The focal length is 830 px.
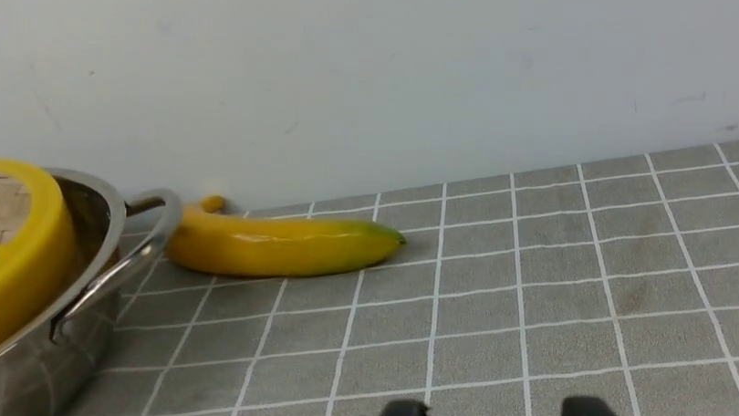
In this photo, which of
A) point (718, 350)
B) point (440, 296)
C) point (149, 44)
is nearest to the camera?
point (718, 350)

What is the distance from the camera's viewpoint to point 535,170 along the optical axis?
0.579 m

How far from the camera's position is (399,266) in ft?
1.610

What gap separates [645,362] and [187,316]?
0.866 feet

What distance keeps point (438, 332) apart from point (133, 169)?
0.951 ft

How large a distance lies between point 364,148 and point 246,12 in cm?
11.7

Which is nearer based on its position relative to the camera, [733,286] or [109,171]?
[733,286]

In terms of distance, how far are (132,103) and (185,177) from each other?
0.062 metres

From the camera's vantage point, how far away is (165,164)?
1.996 ft

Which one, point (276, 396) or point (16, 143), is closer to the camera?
point (276, 396)

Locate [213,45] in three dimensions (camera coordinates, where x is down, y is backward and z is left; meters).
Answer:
(-0.105, -0.558, 0.100)

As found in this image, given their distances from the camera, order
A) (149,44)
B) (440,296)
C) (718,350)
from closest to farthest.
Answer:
(718,350), (440,296), (149,44)

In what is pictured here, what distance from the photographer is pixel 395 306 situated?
1.490 feet

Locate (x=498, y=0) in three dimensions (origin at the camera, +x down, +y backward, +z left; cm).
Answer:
(-13.0, -52.0, -8.1)

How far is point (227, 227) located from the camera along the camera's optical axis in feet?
1.682

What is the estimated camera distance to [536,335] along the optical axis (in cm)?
40.6

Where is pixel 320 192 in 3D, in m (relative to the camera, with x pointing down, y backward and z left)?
(-0.011, -0.606, 0.035)

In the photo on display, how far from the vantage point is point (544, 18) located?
20.57 inches

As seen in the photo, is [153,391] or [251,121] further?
[251,121]

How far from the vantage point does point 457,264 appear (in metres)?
0.479

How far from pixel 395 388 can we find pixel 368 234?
0.395ft

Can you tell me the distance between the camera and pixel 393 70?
0.553m

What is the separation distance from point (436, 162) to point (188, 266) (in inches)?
7.09
